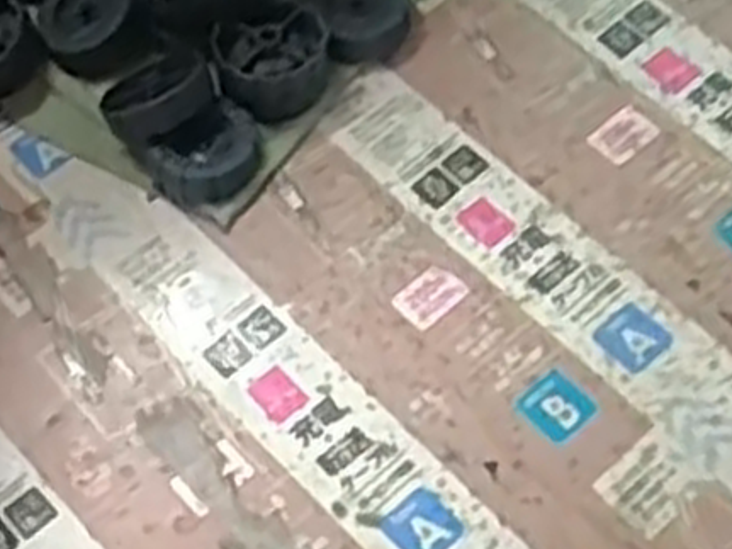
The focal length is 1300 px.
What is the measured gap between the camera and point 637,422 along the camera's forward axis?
1.368 ft

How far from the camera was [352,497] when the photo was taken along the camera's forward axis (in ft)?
1.311

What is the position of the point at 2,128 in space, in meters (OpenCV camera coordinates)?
(-0.131, -0.053, 0.464)

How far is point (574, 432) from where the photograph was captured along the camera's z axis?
0.414 meters

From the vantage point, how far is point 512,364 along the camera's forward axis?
0.424 m

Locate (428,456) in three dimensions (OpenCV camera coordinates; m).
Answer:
(0.020, 0.057, 0.408)

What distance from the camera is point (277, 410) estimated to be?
0.415 m

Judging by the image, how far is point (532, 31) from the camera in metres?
0.491

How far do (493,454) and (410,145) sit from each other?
0.119 metres

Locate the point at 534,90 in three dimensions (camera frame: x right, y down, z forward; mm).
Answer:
(60, -65, 478)

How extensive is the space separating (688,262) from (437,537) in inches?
5.10

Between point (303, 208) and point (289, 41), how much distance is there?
0.058m

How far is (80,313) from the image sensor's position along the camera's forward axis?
1.405 feet

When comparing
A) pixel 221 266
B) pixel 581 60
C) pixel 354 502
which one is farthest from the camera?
pixel 581 60

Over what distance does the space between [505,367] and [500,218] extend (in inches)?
2.20

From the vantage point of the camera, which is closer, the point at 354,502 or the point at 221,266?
the point at 354,502

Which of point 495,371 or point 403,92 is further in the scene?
point 403,92

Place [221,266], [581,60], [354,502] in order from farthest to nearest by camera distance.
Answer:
[581,60] > [221,266] > [354,502]

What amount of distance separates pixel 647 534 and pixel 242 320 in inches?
5.67

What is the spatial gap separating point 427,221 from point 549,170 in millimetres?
48

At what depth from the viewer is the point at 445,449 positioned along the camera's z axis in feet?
1.345

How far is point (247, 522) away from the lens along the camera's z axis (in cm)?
39.4

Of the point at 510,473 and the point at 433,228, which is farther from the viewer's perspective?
the point at 433,228
